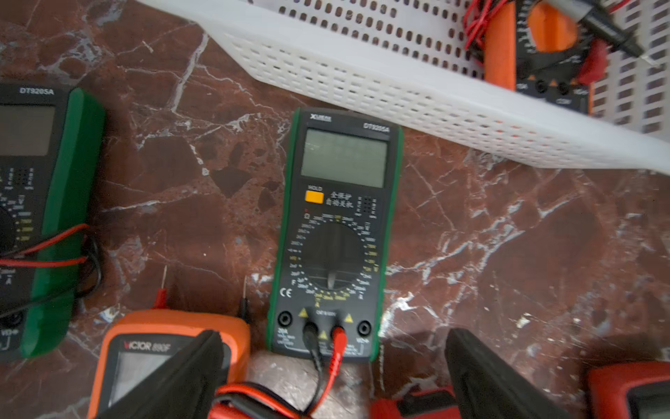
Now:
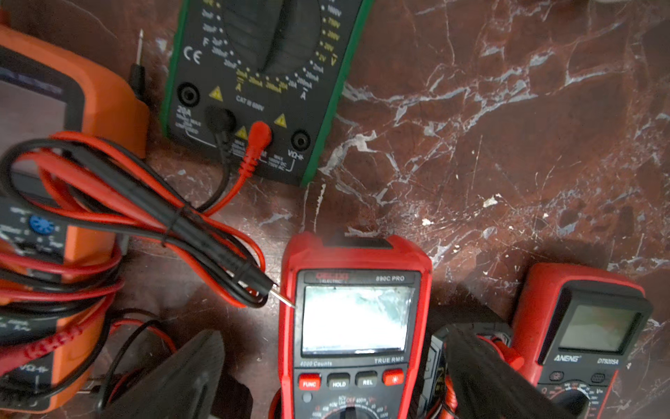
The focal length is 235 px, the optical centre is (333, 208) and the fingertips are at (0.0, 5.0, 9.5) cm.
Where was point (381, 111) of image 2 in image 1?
[412, 276]
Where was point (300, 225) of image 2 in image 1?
[369, 386]
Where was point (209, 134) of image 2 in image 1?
[300, 342]
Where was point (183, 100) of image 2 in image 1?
[281, 323]
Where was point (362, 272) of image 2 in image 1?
out of view
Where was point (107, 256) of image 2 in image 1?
out of view
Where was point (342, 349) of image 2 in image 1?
out of view
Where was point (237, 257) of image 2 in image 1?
out of view
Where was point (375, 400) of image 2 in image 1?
out of view
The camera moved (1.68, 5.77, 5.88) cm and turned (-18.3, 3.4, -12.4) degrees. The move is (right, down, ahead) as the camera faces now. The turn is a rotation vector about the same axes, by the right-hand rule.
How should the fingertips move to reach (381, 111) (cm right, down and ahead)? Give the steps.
In image 1: (412, 276)
Lens distortion: small, but non-square pixels can throw off triangulation
Estimated depth ≈ 14.9 cm
Right of the camera ≈ 3.1 cm
Down from the camera ≈ -5.7 cm
From the fingertips = (right, down, depth) − fingertips = (3.1, -5.7, 14.9) − (0.0, 5.0, 9.5) = (3.1, -10.7, 5.4) cm
Between the fingers? no
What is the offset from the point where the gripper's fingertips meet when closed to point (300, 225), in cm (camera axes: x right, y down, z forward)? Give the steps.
In image 1: (369, 386)
Lens distortion: small, but non-square pixels can throw off triangulation
Estimated depth ≈ 15.8 cm
Right of the camera = (x − centre x) × depth / focal length = (300 − 333) × 15.8 / 235 = -2.2 cm
Down from the camera = (y − centre y) × depth / focal length = (225 − 208) × 15.8 / 235 = 1.1 cm
From the fingertips = (right, down, depth) − fingertips = (-2.2, 1.1, 15.8) − (0.0, 5.0, 9.5) = (-2.2, -3.9, 6.3) cm
Between the fingers? no
